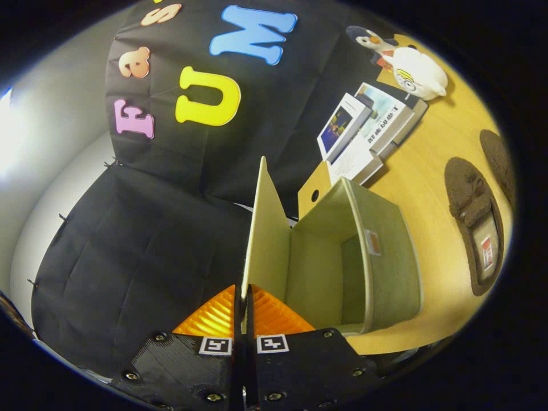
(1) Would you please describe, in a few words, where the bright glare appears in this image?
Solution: At the left edge.
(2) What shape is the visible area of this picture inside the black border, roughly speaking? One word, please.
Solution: Oval
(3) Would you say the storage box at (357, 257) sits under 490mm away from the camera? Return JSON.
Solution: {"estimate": true}
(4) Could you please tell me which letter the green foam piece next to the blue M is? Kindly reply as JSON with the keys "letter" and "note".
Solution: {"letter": "U", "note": "The letter next to the blue M is yellow, not green."}
